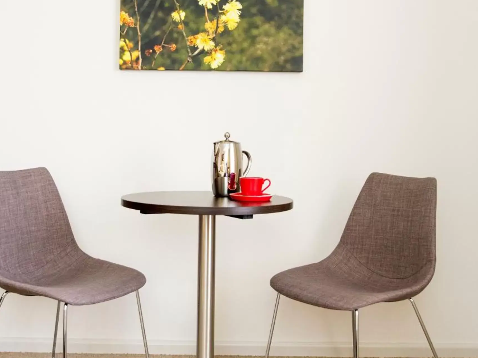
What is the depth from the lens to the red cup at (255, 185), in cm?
237.7
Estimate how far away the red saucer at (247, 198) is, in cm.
237.5
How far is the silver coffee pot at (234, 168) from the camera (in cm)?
245.9
